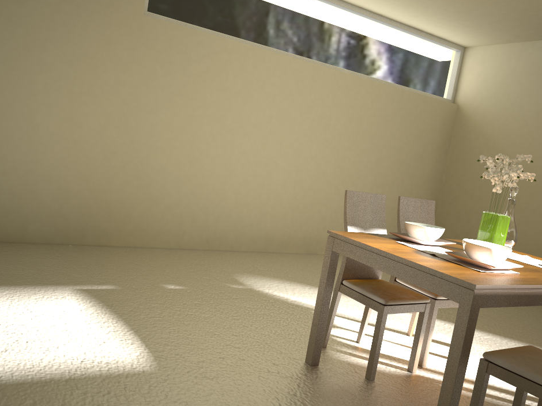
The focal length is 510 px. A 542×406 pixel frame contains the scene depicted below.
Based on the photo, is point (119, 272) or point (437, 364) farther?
point (119, 272)

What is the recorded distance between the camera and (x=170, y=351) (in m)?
2.82

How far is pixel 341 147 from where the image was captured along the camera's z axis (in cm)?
616

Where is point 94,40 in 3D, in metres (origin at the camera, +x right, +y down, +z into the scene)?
(-1.57, -1.44, 4.54)

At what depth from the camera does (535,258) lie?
319cm

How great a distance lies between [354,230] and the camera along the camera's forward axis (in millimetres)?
3182

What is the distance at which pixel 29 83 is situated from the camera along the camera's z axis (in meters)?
4.34

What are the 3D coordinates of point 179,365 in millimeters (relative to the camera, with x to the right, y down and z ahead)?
(-477, 852, 2669)

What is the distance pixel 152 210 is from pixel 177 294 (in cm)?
148

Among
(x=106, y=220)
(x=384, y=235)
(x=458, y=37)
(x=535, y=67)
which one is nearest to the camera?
(x=384, y=235)

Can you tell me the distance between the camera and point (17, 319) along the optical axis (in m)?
2.91

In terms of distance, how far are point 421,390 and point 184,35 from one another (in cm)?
378

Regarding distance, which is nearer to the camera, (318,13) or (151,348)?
(151,348)

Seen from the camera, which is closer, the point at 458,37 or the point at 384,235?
the point at 384,235

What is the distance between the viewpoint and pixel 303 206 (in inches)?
237

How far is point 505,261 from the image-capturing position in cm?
261

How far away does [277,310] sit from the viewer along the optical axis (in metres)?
3.85

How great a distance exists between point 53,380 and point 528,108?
5.98m

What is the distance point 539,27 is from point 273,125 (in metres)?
3.16

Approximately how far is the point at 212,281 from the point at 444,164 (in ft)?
13.9

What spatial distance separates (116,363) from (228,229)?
120 inches

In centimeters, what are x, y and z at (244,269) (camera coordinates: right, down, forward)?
(-25, 64, 492)

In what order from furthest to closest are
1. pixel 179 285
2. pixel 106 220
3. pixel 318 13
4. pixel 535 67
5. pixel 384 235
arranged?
pixel 535 67, pixel 318 13, pixel 106 220, pixel 179 285, pixel 384 235
